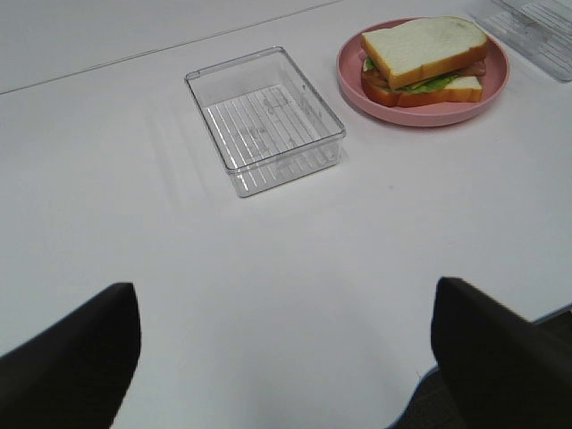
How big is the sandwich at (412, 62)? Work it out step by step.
Actual size: about 14.3 cm
Endpoints: (362, 65), (483, 58)
Size in the image = sqrt((483 - 362)^2 + (65 - 58)^2) = 121 px
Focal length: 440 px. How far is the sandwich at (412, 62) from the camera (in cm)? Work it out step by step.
Distance = focal length * actual size / size in the image = 440 * 14.3 / 121 = 52.0 cm
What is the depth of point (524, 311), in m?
0.37
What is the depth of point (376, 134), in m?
0.52
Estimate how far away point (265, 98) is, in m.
0.58
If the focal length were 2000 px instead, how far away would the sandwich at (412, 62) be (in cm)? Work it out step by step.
Distance = focal length * actual size / size in the image = 2000 * 14.3 / 121 = 236.4 cm
